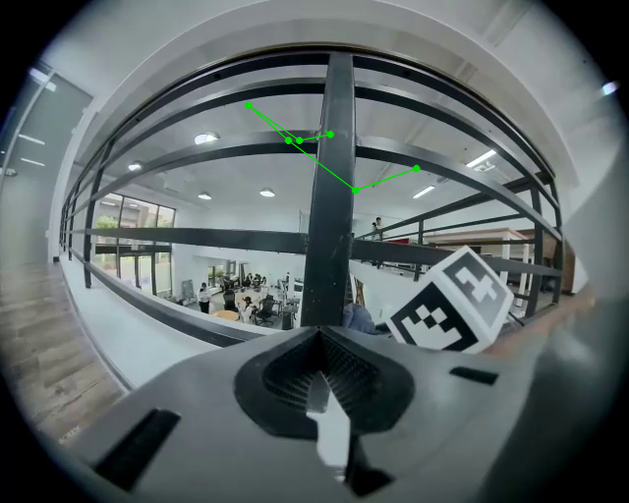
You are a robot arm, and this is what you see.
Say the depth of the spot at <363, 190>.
631 cm
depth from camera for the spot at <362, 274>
420 cm
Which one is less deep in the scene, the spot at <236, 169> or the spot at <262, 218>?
The spot at <236, 169>
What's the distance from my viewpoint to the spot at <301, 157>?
484 cm
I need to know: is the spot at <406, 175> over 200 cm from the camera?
Yes
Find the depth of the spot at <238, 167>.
516 cm
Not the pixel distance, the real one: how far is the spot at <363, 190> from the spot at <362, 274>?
417 cm
